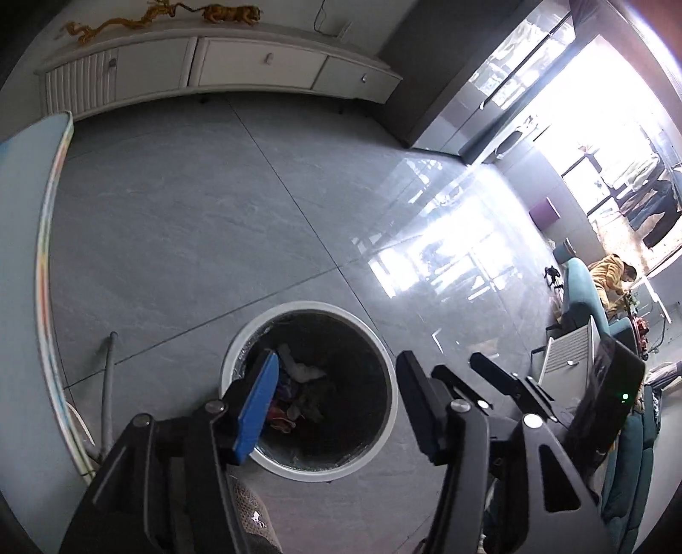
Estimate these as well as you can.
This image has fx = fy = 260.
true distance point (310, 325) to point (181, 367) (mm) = 317
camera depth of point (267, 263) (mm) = 675
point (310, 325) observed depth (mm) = 398
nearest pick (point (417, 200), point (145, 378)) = point (145, 378)
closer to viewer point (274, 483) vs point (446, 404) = point (446, 404)
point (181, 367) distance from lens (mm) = 467
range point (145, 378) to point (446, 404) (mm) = 574
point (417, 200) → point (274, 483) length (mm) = 1256
